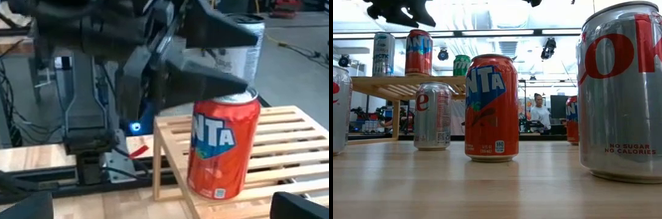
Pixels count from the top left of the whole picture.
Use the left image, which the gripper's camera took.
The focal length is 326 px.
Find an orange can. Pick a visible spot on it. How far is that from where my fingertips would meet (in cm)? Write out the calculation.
Where the fingertips would meet: pixel (172, 209), depth ≈ 10.9 cm
Orange can: pixel (222, 145), depth ≈ 32.5 cm
Ahead = object depth − fingertip depth = 32.5 − 10.9 = 21.6 cm
Right of the fingertips ≈ 7.0 cm
Down from the fingertips ≈ -2.7 cm
Distance = √(ahead² + right² + down²) = √(21.6² + 7.0² + (-2.7)²) = 22.9 cm
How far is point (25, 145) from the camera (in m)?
1.744
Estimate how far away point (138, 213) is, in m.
0.580
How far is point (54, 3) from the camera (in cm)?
28.8
